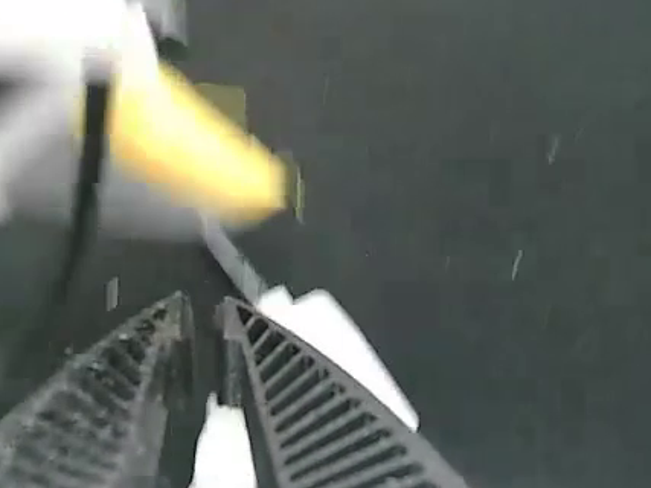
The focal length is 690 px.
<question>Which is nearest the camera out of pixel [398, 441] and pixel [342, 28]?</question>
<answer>pixel [398, 441]</answer>
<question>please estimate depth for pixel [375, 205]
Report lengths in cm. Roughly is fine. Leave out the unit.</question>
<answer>25</answer>
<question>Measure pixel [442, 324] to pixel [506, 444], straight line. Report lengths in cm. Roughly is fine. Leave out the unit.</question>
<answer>4</answer>
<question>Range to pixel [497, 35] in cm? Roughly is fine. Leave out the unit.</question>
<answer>31</answer>
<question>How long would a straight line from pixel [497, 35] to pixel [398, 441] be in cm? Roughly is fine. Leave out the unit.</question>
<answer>25</answer>
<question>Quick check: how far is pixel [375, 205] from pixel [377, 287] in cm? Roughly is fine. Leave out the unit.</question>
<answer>3</answer>
